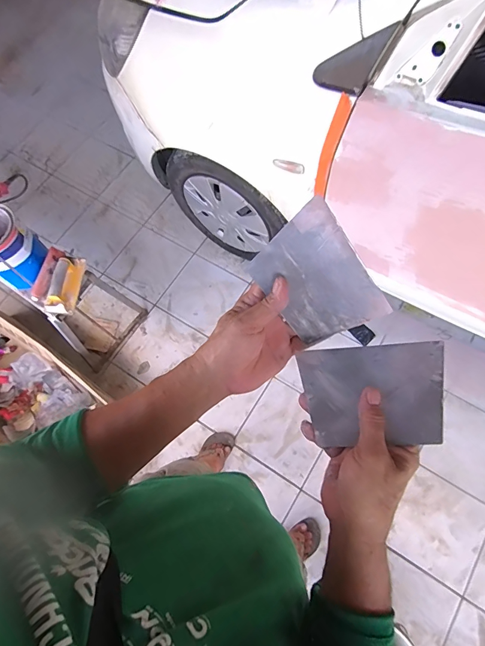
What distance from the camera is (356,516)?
317 millimetres

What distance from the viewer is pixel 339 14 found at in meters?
0.709

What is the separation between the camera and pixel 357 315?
1.293 ft

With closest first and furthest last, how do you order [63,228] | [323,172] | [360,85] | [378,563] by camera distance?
[378,563] < [360,85] < [323,172] < [63,228]

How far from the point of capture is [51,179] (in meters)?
2.026

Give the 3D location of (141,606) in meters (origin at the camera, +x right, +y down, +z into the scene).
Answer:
(-0.067, 0.188, 0.247)

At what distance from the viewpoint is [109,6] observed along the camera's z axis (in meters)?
1.102

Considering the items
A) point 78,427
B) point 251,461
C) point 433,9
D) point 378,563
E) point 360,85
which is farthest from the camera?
point 251,461

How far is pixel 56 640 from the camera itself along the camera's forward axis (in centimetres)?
18.9

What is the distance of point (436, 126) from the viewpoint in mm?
734

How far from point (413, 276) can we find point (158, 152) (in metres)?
0.935

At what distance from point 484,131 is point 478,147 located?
0.028 meters

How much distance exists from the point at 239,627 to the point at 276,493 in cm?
114.8

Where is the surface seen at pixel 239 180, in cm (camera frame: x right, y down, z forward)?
(-0.9, -45.7, 122.1)

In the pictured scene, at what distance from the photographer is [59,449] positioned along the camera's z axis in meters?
0.379

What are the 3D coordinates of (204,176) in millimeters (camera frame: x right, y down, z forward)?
(-131, -510, 1324)

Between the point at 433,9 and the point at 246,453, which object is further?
the point at 246,453

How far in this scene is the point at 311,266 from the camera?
1.225 feet

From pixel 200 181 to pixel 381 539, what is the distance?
1.294 m

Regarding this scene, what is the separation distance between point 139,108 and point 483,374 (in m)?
1.553

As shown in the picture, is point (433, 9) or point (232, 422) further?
point (232, 422)

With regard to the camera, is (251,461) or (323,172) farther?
(251,461)

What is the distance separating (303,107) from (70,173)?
1.603 meters
